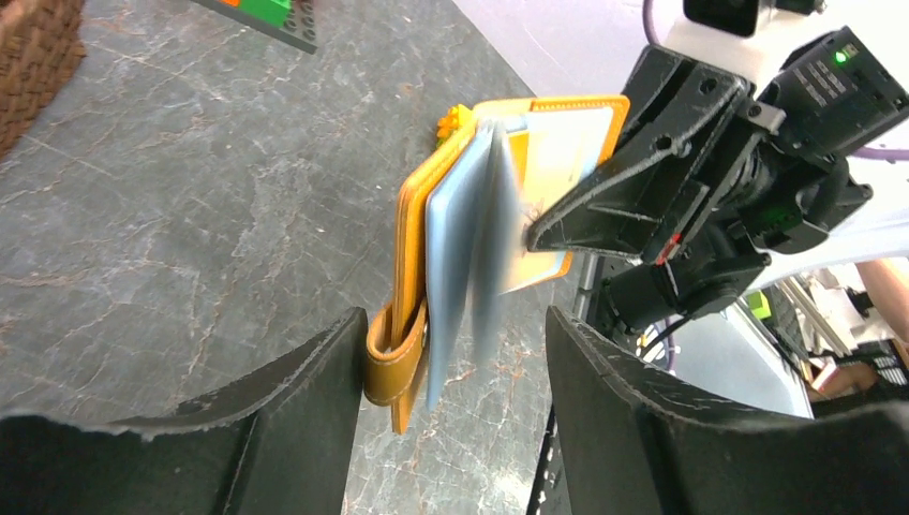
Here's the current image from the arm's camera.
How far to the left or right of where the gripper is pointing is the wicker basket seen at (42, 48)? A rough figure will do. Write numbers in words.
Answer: Left one hundred seventy-four millimetres
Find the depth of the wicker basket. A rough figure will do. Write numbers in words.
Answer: One hundred ninety-four millimetres
